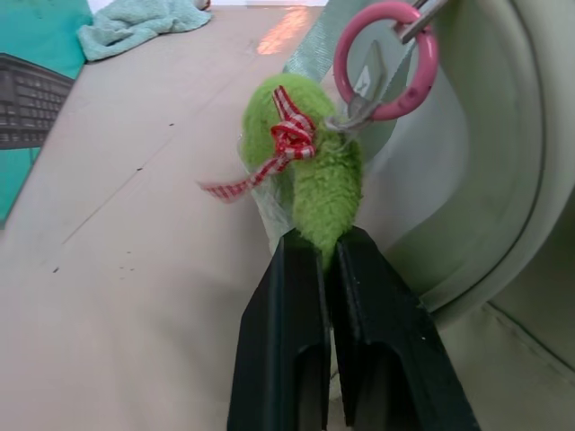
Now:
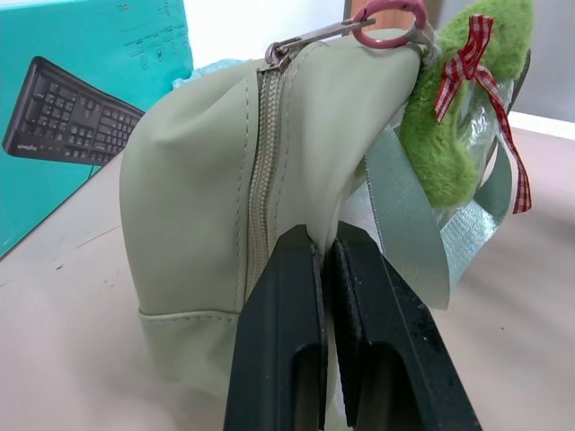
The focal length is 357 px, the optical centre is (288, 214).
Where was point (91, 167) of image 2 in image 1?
[29, 150]
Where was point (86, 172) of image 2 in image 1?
[27, 158]
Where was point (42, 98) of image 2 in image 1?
out of view
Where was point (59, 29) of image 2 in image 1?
out of view
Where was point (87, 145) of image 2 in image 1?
[14, 125]
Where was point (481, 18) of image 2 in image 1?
moved
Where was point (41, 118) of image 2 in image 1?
out of view
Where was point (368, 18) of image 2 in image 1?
moved
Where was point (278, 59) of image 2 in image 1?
moved
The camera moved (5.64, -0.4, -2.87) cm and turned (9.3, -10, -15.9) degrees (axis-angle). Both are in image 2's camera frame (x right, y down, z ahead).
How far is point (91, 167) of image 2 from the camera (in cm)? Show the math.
Same point in image 1: (29, 150)
Lens distortion: small
Corrected for the turn = (29, 150) rotated by (-9.3, 10, 15.9) degrees = (135, 159)
Parallax in x = 135 - 91 = 44 px
Pixels from centre = 135 - 288 = -153 px
Depth = (focal length · move right - pixels from centre · move ahead) / parallax = (357 · 5.64 - (-153) · (-2.87)) / 44 = (2013.48 - 439.11) / 44 = 1574.37 / 44 = 35.8 cm
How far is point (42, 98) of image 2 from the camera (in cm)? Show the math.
Same point in image 1: out of view, so can't triangulate
Depth ≈ 30.1 cm
